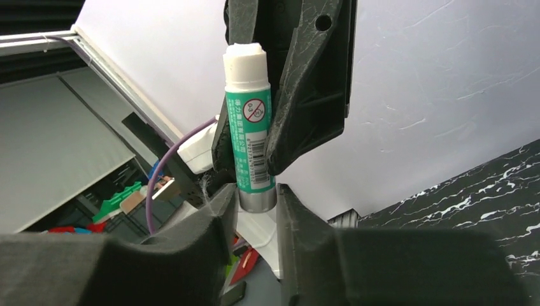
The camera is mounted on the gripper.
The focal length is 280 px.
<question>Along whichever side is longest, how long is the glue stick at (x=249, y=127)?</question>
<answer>7.3 cm</answer>
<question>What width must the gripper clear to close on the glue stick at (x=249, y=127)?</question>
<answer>1.7 cm</answer>
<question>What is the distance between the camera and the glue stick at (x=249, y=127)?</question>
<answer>11.6 cm</answer>
